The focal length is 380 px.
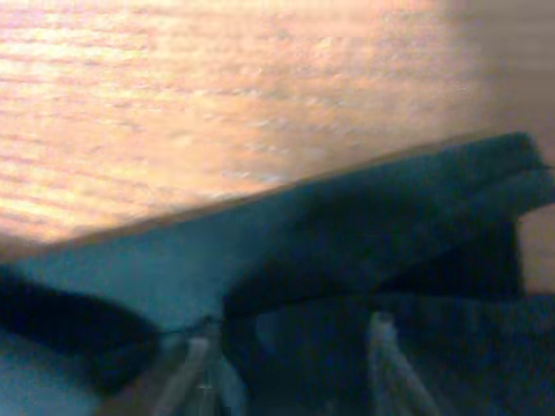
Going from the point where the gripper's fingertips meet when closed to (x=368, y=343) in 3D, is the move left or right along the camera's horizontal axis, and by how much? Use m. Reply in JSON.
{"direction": "right", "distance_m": 0.019}

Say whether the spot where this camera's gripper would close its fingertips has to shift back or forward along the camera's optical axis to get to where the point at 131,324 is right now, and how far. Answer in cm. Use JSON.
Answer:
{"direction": "forward", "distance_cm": 2.1}

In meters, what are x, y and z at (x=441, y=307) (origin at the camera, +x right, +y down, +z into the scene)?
(0.041, 0.025, 0.093)

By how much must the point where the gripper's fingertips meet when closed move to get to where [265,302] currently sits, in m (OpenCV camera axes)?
(-0.007, -0.008, 0.010)

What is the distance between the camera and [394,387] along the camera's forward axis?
0.07 metres

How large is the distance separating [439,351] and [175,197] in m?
0.08

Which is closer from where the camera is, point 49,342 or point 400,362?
point 400,362

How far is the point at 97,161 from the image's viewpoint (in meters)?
0.12

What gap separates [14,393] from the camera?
11.7 cm

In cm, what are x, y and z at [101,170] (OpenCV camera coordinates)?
(-5.5, -1.2, 12.0)

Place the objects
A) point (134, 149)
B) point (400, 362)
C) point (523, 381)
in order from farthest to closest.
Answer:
point (134, 149), point (523, 381), point (400, 362)

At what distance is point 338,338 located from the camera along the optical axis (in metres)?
0.10

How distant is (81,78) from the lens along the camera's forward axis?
0.12 metres

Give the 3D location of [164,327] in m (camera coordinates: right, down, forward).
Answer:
(-0.034, 0.036, 0.114)

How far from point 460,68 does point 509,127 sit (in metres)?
0.02

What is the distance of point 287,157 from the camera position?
10.6 centimetres

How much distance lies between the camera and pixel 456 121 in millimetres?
96

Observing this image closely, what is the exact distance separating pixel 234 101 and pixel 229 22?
2.5cm

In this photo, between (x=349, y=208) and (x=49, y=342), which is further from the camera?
(x=49, y=342)

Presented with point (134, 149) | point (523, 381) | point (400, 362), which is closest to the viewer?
point (400, 362)

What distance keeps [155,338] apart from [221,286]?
0.093 feet

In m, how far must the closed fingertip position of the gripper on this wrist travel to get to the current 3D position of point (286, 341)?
0.008

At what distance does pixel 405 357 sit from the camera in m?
0.07

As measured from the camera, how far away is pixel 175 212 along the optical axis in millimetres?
113

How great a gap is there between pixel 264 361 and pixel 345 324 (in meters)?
0.03

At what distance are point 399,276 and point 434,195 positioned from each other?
23 mm

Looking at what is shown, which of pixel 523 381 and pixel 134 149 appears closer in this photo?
pixel 523 381
